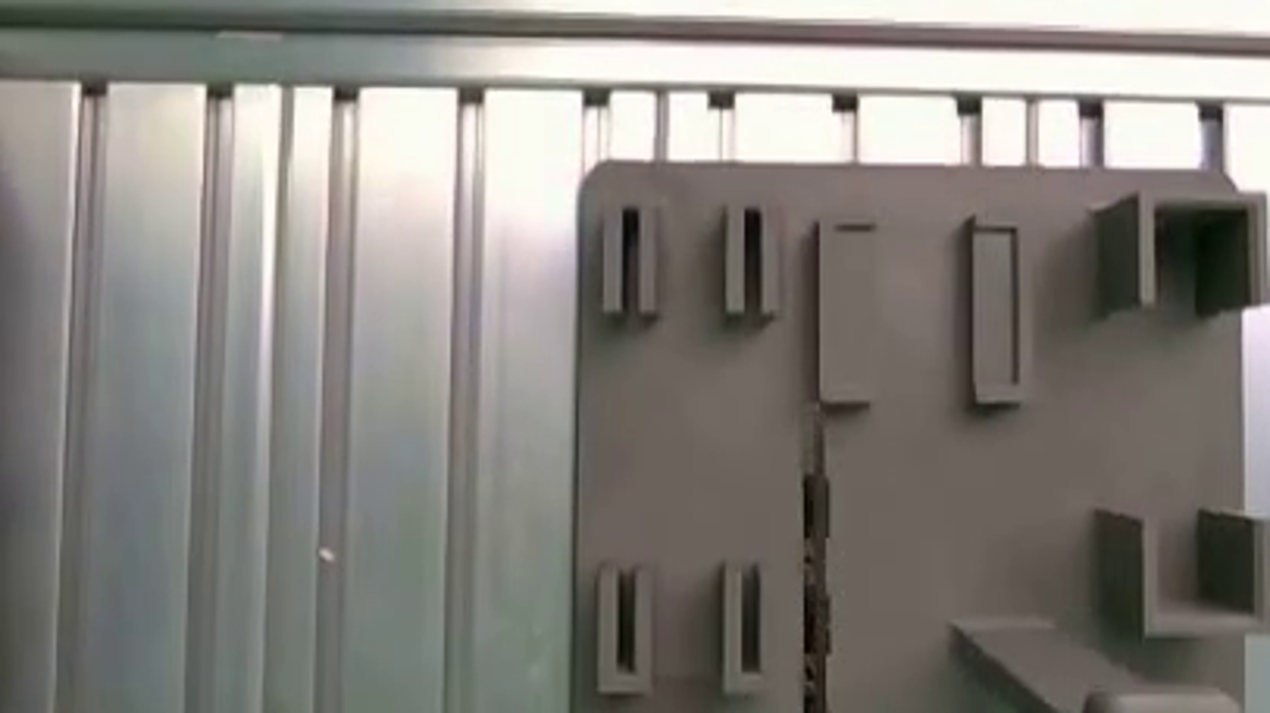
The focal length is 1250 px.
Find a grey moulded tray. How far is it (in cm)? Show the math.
Position in the image: (1011, 339)
Endpoints: (578, 523), (1266, 531)
Apparent span = √((1266 − 578)² + (531 − 523)²) = 688 px
Real span ≈ 20.1 cm
Distance = focal length × real span / apparent span = 1250 × 20.1 / 688 = 36.5 cm
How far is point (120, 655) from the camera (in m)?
0.379
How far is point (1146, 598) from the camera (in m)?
0.347
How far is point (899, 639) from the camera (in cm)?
38.2
